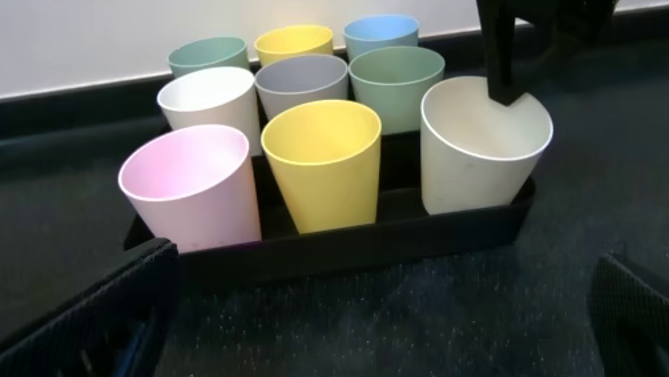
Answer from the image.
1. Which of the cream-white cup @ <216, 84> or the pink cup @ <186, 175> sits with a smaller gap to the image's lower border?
The pink cup.
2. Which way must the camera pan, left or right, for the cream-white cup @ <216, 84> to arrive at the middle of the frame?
Left.
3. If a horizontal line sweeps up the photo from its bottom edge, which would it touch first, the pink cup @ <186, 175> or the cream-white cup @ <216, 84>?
The pink cup.
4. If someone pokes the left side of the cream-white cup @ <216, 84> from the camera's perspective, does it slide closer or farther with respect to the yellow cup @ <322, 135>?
Closer.
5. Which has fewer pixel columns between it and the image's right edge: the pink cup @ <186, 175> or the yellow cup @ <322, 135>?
The yellow cup.
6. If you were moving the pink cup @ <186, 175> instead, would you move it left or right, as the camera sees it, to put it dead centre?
Right.
